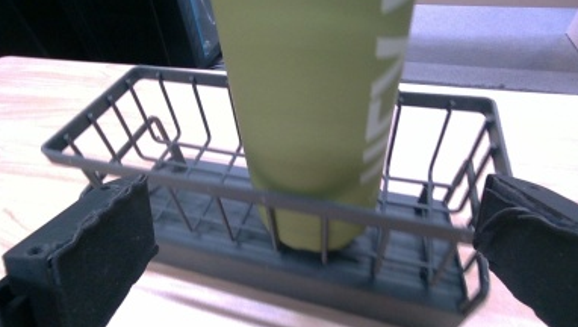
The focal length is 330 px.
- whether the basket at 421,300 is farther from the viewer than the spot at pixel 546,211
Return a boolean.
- true
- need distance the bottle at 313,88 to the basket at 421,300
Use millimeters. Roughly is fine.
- My estimate is 129 mm.
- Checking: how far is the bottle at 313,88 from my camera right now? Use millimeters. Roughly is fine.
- It's roughly 108 mm from the lens.
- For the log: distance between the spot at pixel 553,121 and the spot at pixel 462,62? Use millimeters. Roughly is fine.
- Looks like 1492 mm.
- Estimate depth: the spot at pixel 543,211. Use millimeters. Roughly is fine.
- Approximately 70 mm.
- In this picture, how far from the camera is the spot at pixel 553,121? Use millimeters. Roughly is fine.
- 311 mm, roughly.
